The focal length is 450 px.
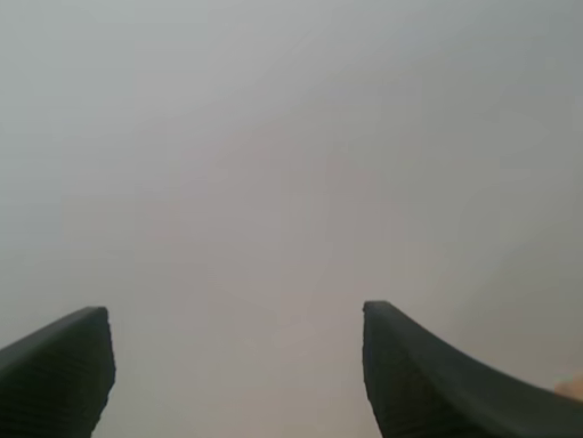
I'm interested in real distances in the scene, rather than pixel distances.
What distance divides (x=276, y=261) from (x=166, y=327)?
13.9 centimetres

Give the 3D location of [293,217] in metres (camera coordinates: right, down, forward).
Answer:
(0.002, -0.002, 0.414)

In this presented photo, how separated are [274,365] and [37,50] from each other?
37.3 centimetres

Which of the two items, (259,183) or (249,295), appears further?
(249,295)

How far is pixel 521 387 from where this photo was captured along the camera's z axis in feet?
0.23

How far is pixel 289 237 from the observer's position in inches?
16.64

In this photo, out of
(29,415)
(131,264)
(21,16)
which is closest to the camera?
(29,415)

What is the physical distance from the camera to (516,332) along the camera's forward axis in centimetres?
49.0

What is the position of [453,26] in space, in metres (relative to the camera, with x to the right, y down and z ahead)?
(0.128, -0.152, 0.351)

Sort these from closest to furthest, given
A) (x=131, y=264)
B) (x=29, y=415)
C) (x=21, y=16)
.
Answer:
(x=29, y=415), (x=21, y=16), (x=131, y=264)

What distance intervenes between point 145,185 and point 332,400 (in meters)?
0.33

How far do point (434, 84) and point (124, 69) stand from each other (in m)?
0.25

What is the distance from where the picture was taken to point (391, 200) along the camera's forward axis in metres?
0.41

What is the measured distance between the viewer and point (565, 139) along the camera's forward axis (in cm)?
39.7

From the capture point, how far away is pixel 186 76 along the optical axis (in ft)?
1.16

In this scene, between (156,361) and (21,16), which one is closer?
(21,16)

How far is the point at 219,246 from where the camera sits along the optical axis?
422 mm

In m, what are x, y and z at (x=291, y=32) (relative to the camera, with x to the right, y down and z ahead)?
(0.000, -0.145, 0.345)

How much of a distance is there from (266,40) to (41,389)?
31.4cm

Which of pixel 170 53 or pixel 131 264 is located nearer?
pixel 170 53

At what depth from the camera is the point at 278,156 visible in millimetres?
388

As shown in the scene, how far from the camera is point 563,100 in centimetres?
38.1

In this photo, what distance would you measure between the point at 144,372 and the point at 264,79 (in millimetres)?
338
